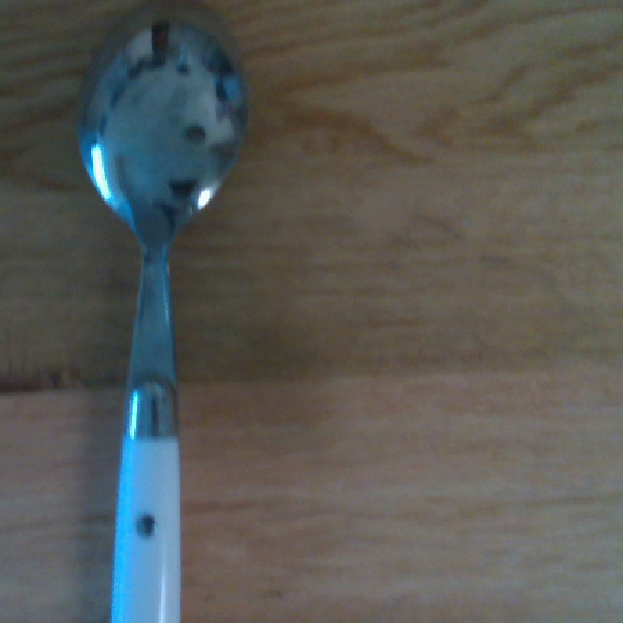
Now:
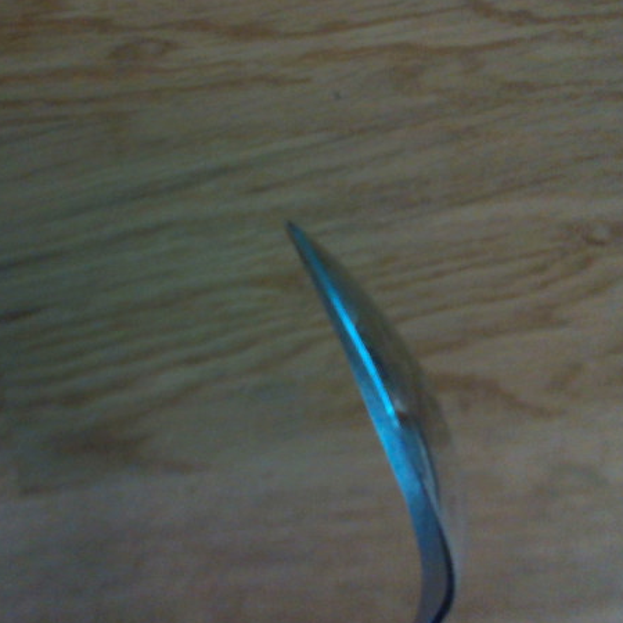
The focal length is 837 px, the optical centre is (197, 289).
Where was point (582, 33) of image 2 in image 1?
out of view
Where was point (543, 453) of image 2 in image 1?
[409, 200]
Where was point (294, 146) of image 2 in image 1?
out of view
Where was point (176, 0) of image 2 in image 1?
out of view
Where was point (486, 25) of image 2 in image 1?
out of view
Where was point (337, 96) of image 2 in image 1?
out of view
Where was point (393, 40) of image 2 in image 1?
out of view
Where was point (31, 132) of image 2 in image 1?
out of view
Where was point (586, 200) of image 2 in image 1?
out of view
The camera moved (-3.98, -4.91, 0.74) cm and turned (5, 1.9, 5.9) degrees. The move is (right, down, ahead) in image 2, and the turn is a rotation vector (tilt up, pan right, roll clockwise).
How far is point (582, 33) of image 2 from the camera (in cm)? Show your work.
In image 1: out of view, so can't triangulate
Estimated depth ~ 22.1 cm
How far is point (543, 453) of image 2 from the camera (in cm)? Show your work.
In image 1: (409, 200)
Lens distortion: small
Without the rotation = (409, 200) rotated by (-5, -1.9, -5.9) degrees = (372, 254)
Shift in y = 254 - 453 = -199 px
Pixels from centre = 254 - 289 = -35 px
Depth = (focal length * move down - pixels from centre * move ahead) / shift = (837 * (-4.91) - (-35) * 0.74) / (-199) = (-4109.67 - (-25.9)) / (-199) = -4083.77 / (-199) = 20.5 cm
